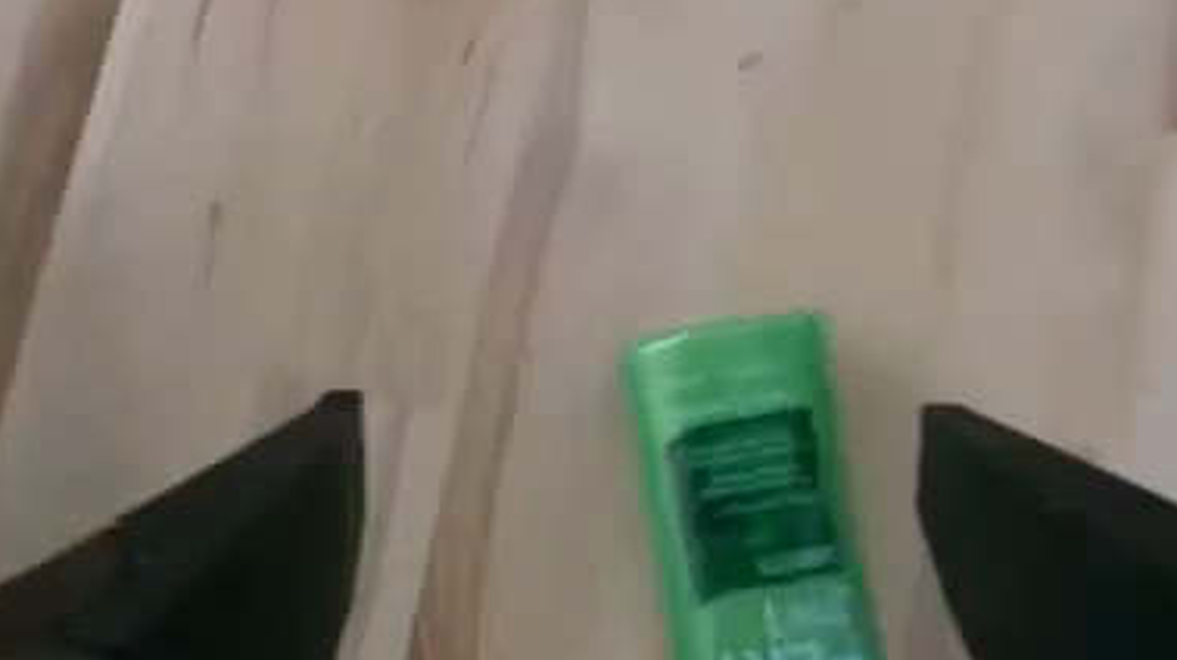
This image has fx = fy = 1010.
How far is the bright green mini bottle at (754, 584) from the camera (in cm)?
17.8
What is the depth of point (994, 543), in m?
0.088
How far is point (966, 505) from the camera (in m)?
0.090
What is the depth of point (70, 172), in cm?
21.2
